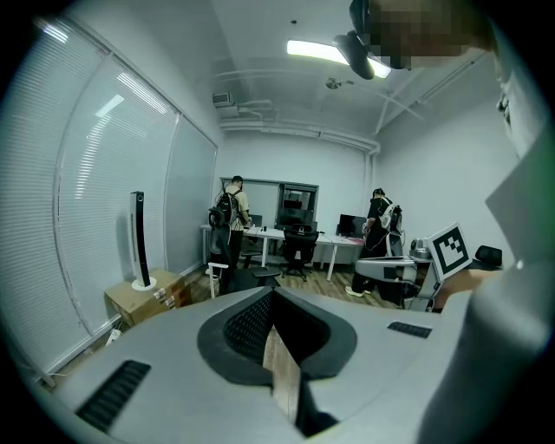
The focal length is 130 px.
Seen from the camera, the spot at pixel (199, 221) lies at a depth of 7ft.
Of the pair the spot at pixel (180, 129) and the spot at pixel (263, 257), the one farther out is the spot at pixel (263, 257).
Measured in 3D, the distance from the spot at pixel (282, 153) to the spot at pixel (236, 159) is 3ft.
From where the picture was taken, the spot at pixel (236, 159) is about 9ft away.
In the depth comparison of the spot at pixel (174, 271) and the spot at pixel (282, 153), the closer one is the spot at pixel (174, 271).
